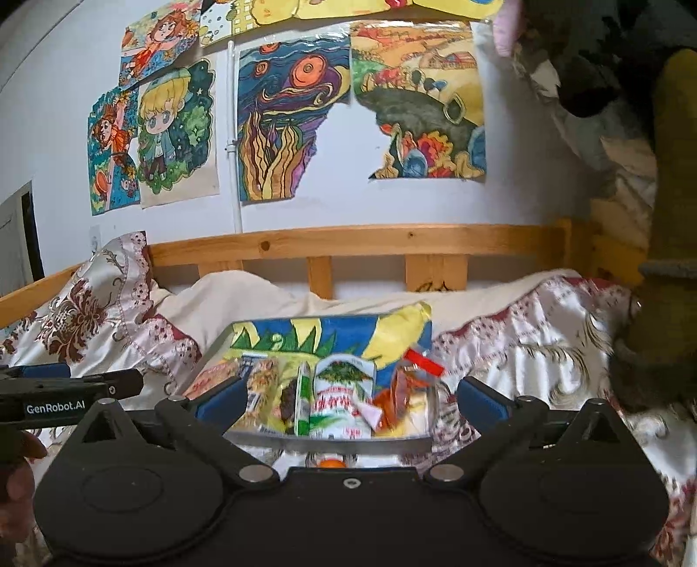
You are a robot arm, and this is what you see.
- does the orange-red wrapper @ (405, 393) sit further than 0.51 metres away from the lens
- no
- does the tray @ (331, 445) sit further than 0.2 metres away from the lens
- yes
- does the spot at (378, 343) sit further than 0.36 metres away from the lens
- yes
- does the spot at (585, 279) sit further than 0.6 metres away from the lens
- no
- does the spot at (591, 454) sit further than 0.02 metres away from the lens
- yes
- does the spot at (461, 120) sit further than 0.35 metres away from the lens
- yes
